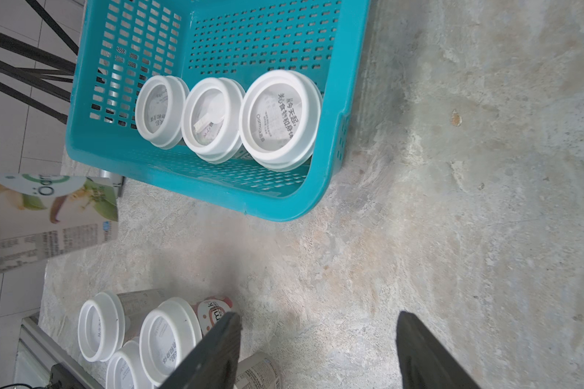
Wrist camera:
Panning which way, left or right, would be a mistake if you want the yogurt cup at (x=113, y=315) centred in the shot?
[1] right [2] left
[1] right
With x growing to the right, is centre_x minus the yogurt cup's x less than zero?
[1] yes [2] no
[2] no
